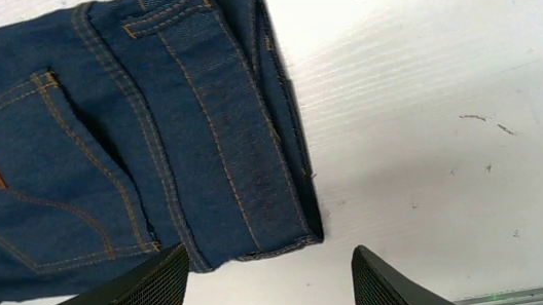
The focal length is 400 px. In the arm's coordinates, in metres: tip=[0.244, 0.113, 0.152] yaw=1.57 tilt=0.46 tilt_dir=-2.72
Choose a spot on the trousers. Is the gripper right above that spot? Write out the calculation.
Trousers: at (128, 125)
Where the gripper would land: (318, 141)
Offset right in the image: about -0.129 m
Offset up in the image: about 0.007 m
Image right, in the arm's axes = (cos(yaw), sin(yaw)) = (cos(1.57), sin(1.57)) = (0.001, 1.000)
Image up, in the arm's axes = (-sin(yaw), cos(yaw)) = (-1.000, 0.001)
Move = offset right * image right + offset up * image up = -0.129 * (0.001, 1.000) + 0.007 * (-1.000, 0.001) = (-0.007, -0.129) m
New position = tip + move = (0.244, 0.113) + (-0.007, -0.129) = (0.237, -0.016) m
Distance to move = sqrt((-0.007)^2 + (-0.129)^2) = 0.129 m
Lined up (within 0.02 m)? 0.129 >= 0.02, so no
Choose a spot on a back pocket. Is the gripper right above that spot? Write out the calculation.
Back pocket: at (41, 191)
Where the gripper would land: (318, 141)
Offset right in the image: about -0.207 m
Offset up in the image: about -0.046 m
Image right, in the arm's axes = (cos(yaw), sin(yaw)) = (cos(1.57), sin(1.57)) = (0.001, 1.000)
Image up, in the arm's axes = (-sin(yaw), cos(yaw)) = (-1.000, 0.001)
Move = offset right * image right + offset up * image up = -0.207 * (0.001, 1.000) + (-0.046) * (-1.000, 0.001) = (0.046, -0.207) m
New position = tip + move = (0.244, 0.113) + (0.046, -0.207) = (0.290, -0.094) m
Distance to move = sqrt(0.046^2 + (-0.207)^2) = 0.212 m
Lined up (within 0.02 m)? 0.212 >= 0.02, so no
